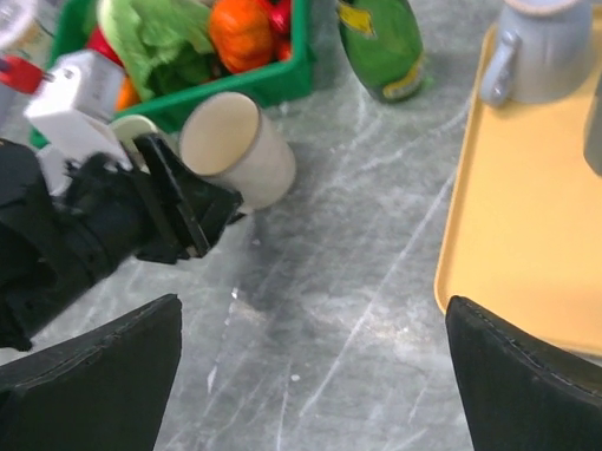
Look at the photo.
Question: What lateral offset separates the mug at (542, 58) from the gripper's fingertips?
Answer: Roughly 6.8 inches right for the mug at (542, 58).

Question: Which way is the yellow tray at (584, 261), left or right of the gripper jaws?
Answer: The answer is right.

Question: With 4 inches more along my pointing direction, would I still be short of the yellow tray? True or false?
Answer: True

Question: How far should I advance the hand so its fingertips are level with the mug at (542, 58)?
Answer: 10.7 inches or so.

